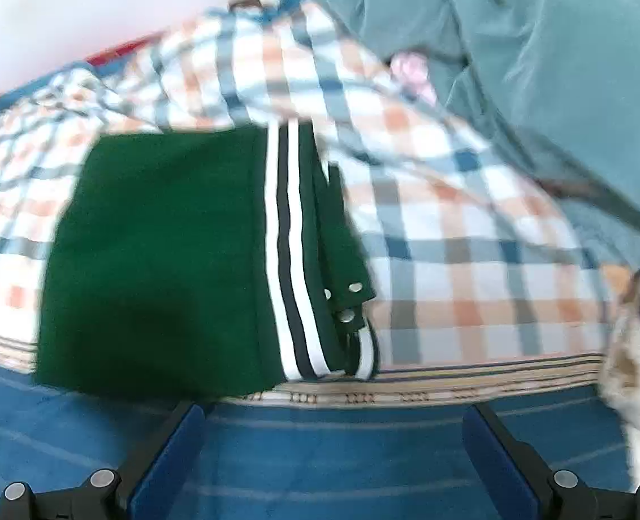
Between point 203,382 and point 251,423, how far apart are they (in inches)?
1.56

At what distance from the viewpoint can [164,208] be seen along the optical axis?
0.27 metres

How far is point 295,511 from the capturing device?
0.18m

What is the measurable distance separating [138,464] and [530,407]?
0.25 meters

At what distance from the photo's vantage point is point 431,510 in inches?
6.89

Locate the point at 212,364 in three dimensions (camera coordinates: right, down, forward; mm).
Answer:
(-70, 65, 214)

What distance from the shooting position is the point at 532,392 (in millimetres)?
216

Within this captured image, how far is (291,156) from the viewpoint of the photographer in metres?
0.28

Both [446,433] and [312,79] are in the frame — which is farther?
[312,79]

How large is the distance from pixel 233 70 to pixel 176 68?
0.08m

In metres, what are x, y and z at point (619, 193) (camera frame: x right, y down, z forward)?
(0.343, -0.095, 0.299)

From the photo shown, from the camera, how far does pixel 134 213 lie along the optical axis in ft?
0.87

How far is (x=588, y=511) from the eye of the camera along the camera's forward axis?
46 millimetres

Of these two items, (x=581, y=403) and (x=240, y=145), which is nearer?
(x=581, y=403)

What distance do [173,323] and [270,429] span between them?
95 mm

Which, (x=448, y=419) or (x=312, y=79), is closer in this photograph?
(x=448, y=419)

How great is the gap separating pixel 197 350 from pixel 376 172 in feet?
0.67

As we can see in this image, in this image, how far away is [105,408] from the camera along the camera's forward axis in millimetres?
200

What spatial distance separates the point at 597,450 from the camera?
0.615ft

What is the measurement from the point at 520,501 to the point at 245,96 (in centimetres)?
38.0

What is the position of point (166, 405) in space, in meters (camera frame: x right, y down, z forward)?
(-0.103, 0.093, 0.205)
